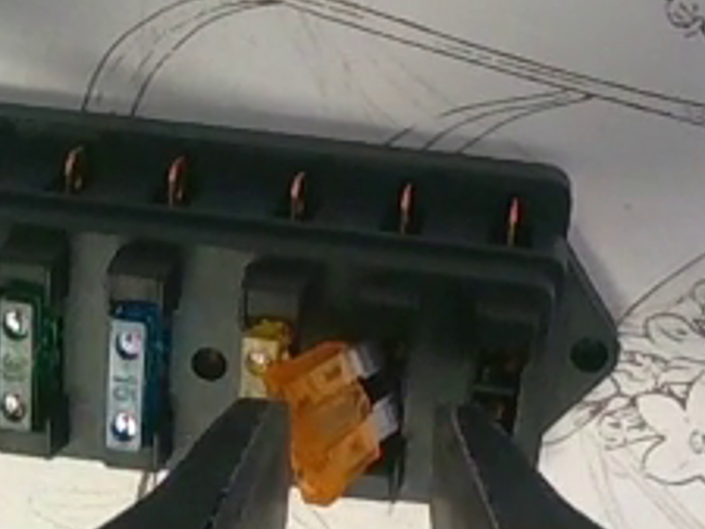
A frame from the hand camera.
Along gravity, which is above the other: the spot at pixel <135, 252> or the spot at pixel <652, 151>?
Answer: spot at pixel <135, 252>
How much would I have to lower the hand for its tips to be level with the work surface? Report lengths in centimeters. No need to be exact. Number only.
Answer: 5
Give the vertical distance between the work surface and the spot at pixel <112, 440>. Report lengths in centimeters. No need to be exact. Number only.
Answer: 3
